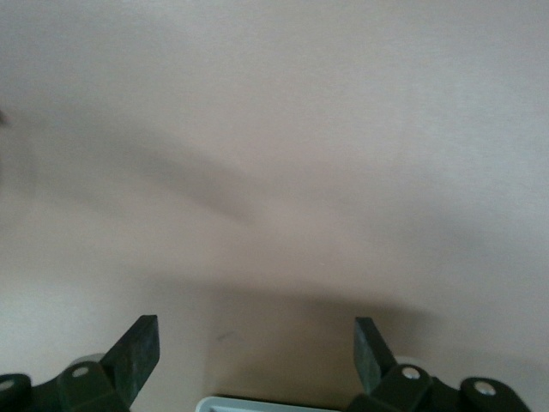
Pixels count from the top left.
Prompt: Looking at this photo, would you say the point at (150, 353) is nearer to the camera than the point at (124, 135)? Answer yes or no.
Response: yes

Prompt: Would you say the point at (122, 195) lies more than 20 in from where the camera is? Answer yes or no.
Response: no

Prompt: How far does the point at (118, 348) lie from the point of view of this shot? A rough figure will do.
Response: 5 in

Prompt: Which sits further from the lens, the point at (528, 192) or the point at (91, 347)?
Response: the point at (91, 347)

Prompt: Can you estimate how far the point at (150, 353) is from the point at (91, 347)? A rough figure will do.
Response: 10 in

